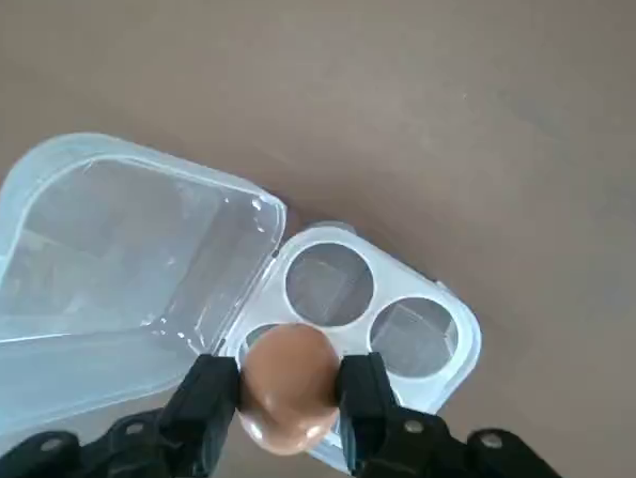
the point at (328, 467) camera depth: 24 centimetres
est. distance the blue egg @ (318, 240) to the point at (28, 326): not found
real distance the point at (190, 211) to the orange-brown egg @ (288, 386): 8 centimetres
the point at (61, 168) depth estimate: 10 centimetres
